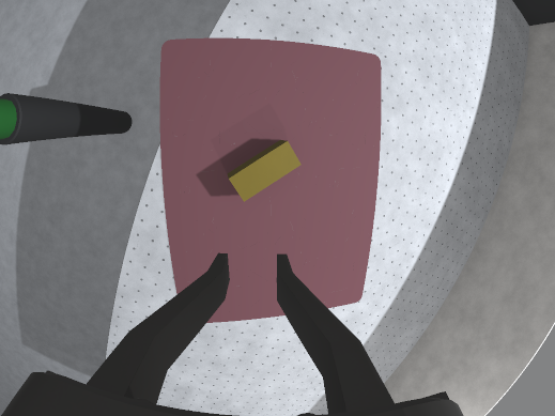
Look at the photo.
depth reading for the block @ <263, 169>:
37.9 cm
pixel <118, 135> depth beyond pixel <552, 272>:
55.2 cm
pixel <51, 235> distance from lens:
95.5 cm
distance the block @ <263, 169> to pixel <552, 272>:
67.2 cm
pixel <308, 150> distance from viewpoint:
43.1 cm
